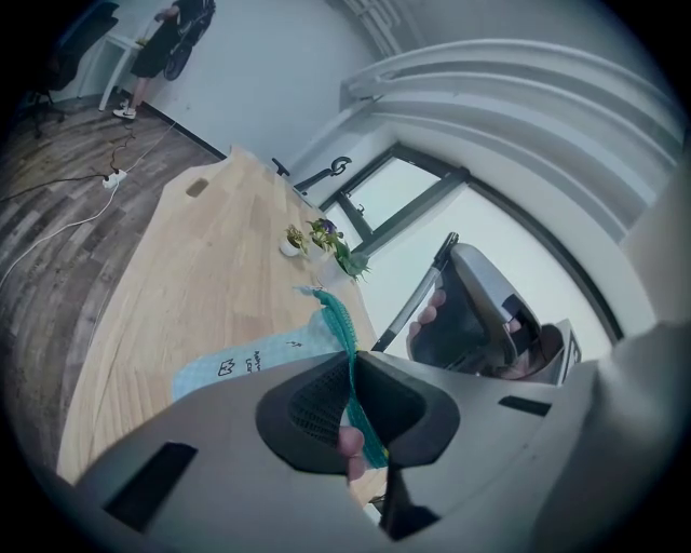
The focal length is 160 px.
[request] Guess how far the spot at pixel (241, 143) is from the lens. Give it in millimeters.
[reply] About 1645 mm.
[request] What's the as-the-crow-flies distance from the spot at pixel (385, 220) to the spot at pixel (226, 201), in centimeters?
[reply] About 103.4 cm.
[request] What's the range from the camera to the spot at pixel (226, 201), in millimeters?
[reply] About 368 mm.
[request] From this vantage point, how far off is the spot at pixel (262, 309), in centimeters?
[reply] About 28.7 cm.
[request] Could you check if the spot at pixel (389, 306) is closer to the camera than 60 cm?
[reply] No.
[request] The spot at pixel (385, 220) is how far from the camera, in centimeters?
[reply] About 117.5 cm.
